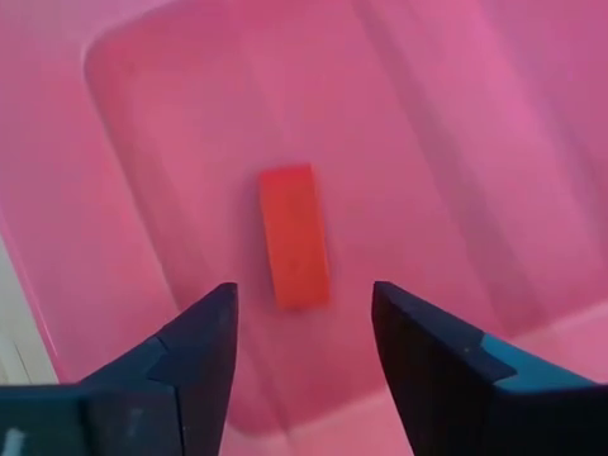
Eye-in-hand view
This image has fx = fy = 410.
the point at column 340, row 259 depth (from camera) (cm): 15.9
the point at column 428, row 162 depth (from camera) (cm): 16.1
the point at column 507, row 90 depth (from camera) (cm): 16.3
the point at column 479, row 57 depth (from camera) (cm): 16.2
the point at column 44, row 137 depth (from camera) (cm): 15.4
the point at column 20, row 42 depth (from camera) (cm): 15.4
